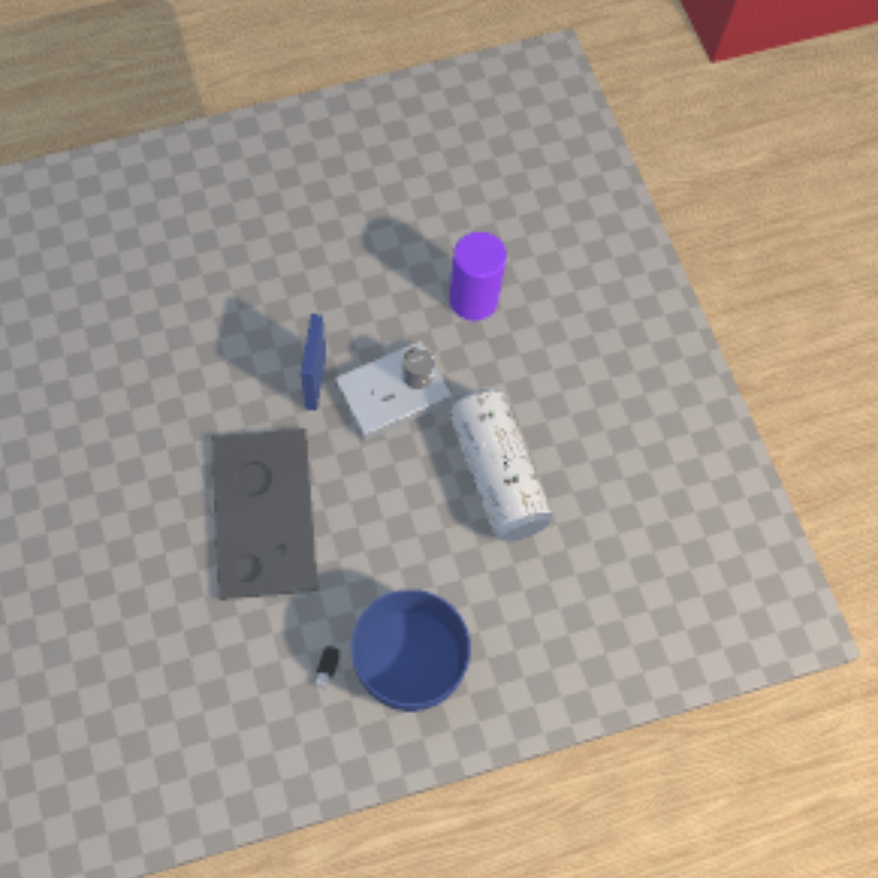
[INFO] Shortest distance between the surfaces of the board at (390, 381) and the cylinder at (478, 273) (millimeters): 51
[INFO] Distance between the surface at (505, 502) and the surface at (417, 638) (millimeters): 141
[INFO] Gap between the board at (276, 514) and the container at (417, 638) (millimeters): 56
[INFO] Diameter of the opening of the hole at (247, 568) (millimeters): 26
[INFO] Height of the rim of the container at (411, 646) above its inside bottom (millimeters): 49
